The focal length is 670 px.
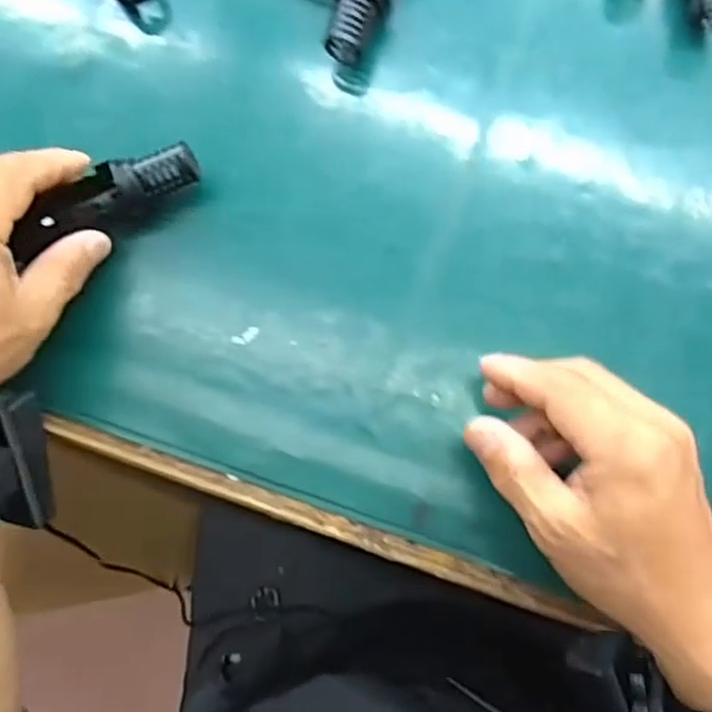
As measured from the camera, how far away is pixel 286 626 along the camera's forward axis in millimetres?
499

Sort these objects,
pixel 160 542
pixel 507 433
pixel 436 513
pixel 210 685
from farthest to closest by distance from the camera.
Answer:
pixel 160 542 > pixel 210 685 > pixel 436 513 > pixel 507 433

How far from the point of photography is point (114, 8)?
43.2 cm

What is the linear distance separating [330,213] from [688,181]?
20.3 cm

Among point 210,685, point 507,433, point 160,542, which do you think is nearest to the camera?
point 507,433

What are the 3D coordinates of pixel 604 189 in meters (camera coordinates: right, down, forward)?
(0.140, -0.093, 0.366)

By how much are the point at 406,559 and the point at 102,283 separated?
22.5cm

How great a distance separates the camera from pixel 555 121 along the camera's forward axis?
375mm

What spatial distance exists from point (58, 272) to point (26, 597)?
445mm

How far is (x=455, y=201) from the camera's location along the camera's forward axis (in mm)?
383

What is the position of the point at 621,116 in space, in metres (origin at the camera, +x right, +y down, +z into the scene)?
(0.152, -0.136, 0.372)

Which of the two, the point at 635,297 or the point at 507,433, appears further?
the point at 635,297

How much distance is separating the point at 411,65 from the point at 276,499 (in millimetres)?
262

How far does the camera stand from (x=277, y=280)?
0.389 metres

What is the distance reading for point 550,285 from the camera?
36.8 cm

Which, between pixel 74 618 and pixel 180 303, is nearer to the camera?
pixel 180 303

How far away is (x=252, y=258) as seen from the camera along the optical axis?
392 mm

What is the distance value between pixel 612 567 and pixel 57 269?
29.8cm

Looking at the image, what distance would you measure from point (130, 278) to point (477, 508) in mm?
230

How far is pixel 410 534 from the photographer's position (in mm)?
357

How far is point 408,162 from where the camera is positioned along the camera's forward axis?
15.46 inches

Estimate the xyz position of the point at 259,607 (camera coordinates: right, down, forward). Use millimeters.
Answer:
(-74, 198, 531)

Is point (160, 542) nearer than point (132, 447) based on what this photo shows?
No
